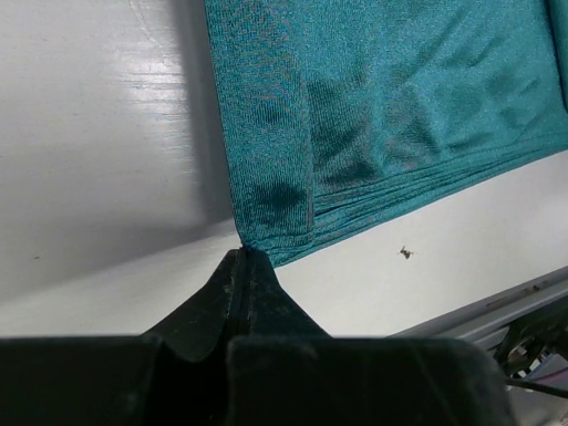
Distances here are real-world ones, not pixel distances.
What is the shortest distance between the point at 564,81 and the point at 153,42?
212mm

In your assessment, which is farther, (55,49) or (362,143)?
(362,143)

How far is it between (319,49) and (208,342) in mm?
108

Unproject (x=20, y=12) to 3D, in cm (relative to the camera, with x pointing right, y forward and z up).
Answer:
(-6.1, 9.6, 4.6)

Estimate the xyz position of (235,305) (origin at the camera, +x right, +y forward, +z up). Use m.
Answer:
(-0.011, 0.093, -0.020)

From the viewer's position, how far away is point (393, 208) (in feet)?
0.664

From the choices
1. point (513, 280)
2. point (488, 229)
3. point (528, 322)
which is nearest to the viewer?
point (488, 229)

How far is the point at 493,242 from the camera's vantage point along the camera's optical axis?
0.287 metres

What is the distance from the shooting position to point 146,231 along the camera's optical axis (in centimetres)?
14.6

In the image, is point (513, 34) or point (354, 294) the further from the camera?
point (354, 294)

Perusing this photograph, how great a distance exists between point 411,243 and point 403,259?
0.010 meters

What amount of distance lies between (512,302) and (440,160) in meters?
0.221

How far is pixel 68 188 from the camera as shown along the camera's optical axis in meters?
0.124

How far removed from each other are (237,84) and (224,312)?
0.073 meters

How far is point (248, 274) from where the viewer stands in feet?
0.374

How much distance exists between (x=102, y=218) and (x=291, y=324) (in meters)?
0.082

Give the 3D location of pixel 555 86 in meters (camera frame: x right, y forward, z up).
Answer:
(0.139, 0.227, 0.065)

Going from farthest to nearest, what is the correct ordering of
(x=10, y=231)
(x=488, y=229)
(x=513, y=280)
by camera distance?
(x=513, y=280), (x=488, y=229), (x=10, y=231)

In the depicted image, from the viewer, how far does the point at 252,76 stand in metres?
0.132

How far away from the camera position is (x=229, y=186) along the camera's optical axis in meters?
0.145

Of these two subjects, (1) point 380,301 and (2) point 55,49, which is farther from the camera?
(1) point 380,301

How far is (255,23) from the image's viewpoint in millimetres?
125

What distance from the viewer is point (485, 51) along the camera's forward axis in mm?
191
